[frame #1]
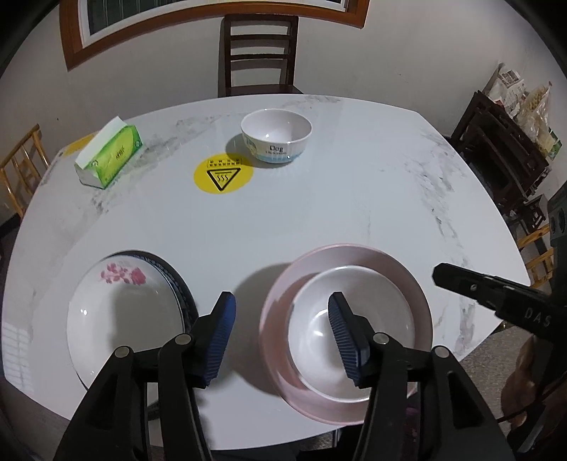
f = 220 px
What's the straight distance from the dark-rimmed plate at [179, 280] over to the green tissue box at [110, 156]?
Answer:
300 mm
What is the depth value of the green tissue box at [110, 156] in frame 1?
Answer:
287 mm
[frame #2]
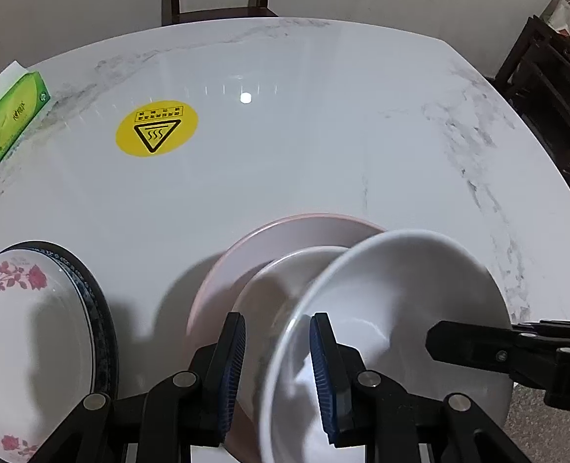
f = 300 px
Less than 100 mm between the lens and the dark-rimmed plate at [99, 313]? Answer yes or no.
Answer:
No
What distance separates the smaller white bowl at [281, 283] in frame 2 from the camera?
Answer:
162 mm
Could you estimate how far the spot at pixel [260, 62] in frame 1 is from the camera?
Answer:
808 mm
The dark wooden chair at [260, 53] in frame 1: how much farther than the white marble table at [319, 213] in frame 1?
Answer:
442 mm
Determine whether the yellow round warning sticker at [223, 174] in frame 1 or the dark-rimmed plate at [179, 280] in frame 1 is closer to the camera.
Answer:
The dark-rimmed plate
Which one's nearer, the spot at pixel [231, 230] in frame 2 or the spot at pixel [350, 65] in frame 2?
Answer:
The spot at pixel [231, 230] in frame 2
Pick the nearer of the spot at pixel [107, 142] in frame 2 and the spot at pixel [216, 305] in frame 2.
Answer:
The spot at pixel [216, 305] in frame 2
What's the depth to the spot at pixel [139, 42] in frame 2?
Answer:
421 mm
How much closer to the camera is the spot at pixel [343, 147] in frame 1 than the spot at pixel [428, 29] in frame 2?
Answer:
800 mm
